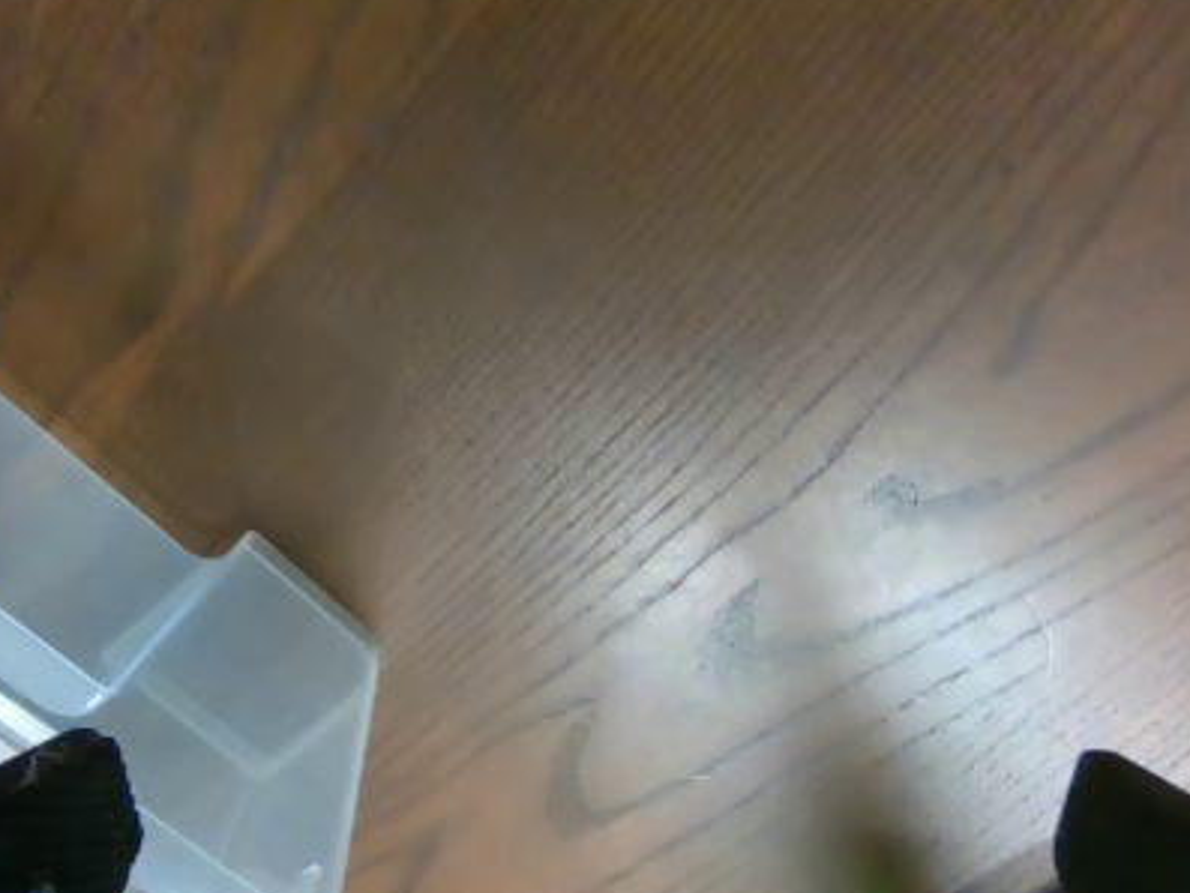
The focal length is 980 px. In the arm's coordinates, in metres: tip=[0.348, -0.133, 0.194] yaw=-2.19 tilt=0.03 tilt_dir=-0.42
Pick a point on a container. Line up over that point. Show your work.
Container: pixel (22, 531)
Going straight down, the gripper lands at: (590, 311)
Offset right in the picture ≈ -0.187 m
Offset up in the picture ≈ -0.077 m
Picture right, in the arm's axes = (cos(yaw), sin(yaw)) = (cos(-2.19), sin(-2.19)) = (-0.580, -0.814)
Picture up, in the arm's axes = (-sin(yaw), cos(yaw)) = (0.814, -0.580)
Move = offset right × picture right + offset up × picture up = -0.187 × (-0.580, -0.814) + (-0.077) × (0.814, -0.580) = (0.046, 0.197) m
New position = tip + move = (0.348, -0.133) + (0.046, 0.197) = (0.394, 0.064) m
Length of the move = √(0.046² + 0.197²) = 0.202 m
Already lined up (within 0.02 m)? 0.202 ≥ 0.02, so no
